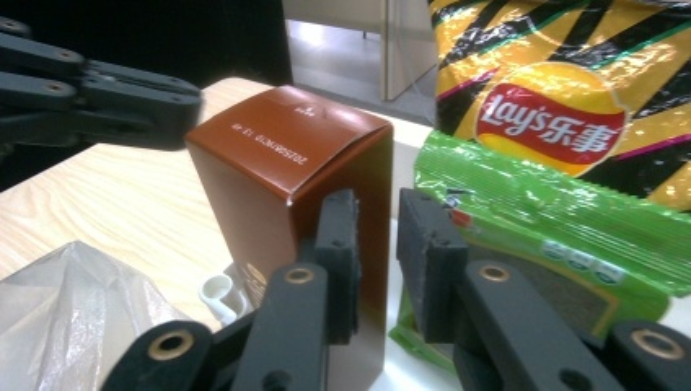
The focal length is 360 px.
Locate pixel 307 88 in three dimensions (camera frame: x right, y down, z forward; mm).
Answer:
(-210, -594, 1960)

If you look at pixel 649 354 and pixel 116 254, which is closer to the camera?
pixel 649 354

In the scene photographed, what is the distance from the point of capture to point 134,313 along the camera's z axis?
0.131m

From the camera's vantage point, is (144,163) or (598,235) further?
(144,163)

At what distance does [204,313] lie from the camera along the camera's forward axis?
278 millimetres

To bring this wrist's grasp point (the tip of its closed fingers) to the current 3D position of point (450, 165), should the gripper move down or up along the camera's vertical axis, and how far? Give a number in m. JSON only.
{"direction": "up", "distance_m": 0.021}

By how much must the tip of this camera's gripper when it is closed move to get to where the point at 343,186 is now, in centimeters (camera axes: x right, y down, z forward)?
(-0.9, -0.9, -2.1)

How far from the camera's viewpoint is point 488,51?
171 millimetres

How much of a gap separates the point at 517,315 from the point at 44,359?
14.3cm

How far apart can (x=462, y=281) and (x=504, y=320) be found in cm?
1.7

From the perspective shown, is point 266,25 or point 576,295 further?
point 266,25

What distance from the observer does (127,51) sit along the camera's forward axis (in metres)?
1.090

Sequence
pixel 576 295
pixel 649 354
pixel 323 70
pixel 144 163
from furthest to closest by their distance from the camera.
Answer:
pixel 323 70 > pixel 144 163 > pixel 576 295 > pixel 649 354

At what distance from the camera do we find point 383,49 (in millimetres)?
1614

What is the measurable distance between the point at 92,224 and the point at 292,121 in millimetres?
362

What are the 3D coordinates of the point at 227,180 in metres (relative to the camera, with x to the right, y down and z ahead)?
(-0.032, -0.004, 0.096)

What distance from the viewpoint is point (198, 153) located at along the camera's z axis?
0.112 meters

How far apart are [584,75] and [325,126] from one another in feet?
0.399

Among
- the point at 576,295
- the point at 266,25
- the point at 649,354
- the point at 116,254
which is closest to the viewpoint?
the point at 649,354

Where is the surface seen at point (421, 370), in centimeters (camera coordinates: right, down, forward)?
(5.1, 11.6, 23.5)

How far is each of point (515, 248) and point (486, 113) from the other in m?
0.066

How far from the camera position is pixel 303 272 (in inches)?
2.63

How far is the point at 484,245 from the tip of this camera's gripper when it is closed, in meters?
0.079

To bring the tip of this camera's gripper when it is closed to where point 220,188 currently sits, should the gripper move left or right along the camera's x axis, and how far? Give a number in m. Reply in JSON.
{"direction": "left", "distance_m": 0.048}

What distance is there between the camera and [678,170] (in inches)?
5.11

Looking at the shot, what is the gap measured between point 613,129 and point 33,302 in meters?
0.258

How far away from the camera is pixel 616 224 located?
0.428 ft
